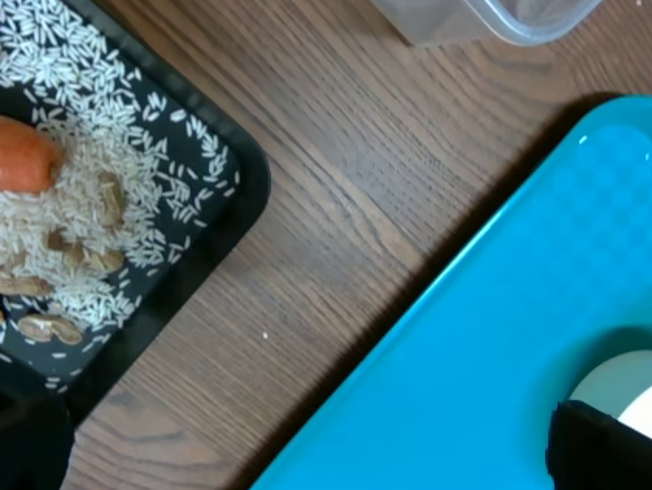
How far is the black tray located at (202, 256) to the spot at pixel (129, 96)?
approximately 8.1 cm
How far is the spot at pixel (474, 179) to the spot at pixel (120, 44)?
approximately 18.8 cm
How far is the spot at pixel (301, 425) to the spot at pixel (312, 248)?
approximately 10.4 cm
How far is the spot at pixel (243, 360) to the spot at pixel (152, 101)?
approximately 14.0 cm
